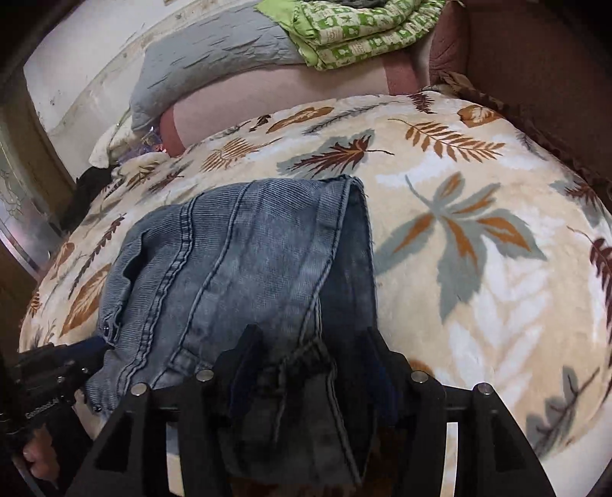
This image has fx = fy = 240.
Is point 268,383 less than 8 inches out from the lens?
Yes.
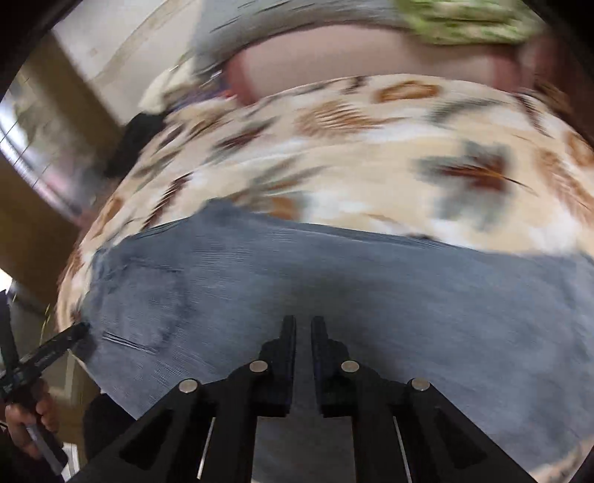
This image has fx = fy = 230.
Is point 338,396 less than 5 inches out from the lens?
Yes.
